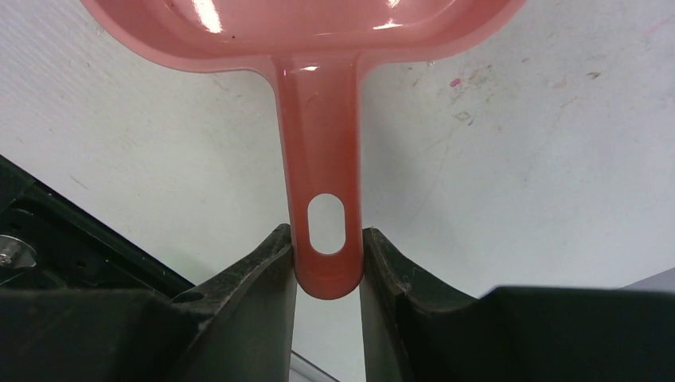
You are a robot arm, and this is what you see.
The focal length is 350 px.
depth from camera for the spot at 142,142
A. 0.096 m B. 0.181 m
B

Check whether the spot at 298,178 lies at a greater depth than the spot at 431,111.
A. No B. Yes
A

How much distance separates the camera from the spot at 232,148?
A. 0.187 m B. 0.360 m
A

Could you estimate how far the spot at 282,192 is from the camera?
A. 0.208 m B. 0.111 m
A

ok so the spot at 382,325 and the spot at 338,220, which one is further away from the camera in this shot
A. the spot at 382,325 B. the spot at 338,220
B

